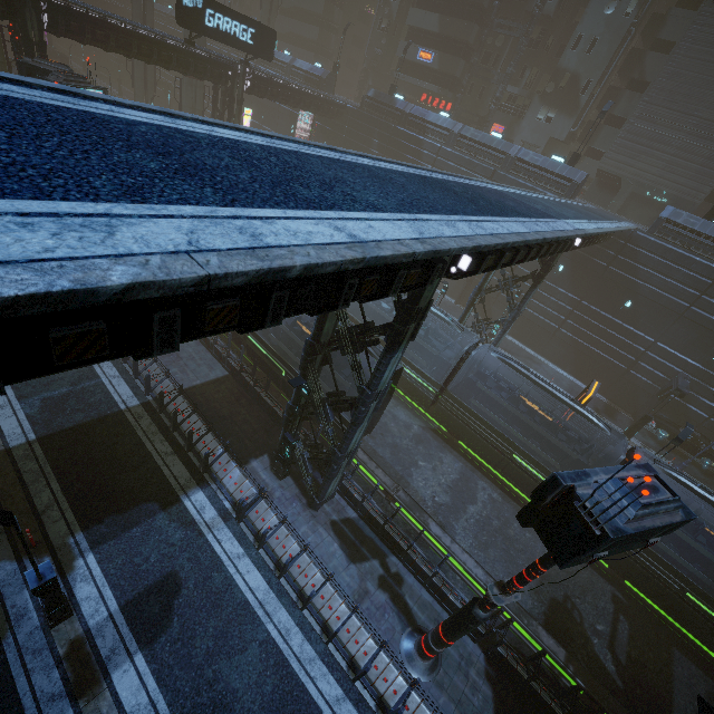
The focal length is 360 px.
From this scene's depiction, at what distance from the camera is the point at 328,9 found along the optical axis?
50812 mm

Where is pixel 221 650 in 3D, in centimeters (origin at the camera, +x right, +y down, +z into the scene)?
(-384, 834, 1012)

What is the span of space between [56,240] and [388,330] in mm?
7767

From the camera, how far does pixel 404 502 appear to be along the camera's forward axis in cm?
1634

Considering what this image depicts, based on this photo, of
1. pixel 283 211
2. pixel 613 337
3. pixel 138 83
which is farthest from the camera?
pixel 138 83

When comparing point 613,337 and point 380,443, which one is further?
point 613,337

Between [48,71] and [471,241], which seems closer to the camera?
[471,241]

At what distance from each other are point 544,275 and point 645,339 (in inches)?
607

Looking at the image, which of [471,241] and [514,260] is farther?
[514,260]

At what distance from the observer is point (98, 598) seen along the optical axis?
1016cm

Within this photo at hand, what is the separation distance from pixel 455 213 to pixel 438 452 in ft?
53.5

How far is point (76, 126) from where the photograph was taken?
3709 millimetres

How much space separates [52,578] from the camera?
8.30 metres

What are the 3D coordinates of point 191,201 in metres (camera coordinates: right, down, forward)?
(-1.45, -1.37, 3.13)

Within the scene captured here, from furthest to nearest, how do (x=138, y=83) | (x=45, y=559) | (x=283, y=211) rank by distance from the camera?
(x=138, y=83) → (x=45, y=559) → (x=283, y=211)

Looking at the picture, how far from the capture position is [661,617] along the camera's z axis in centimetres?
1666

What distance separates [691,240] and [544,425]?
1895 cm

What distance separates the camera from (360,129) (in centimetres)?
3856

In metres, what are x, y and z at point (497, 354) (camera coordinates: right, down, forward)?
(7.34, -0.15, 18.72)

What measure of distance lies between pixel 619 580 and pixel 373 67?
5866 cm

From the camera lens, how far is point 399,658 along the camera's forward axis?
11336 millimetres

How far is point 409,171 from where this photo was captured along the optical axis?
31.7 ft

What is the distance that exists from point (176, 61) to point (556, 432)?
35759 millimetres
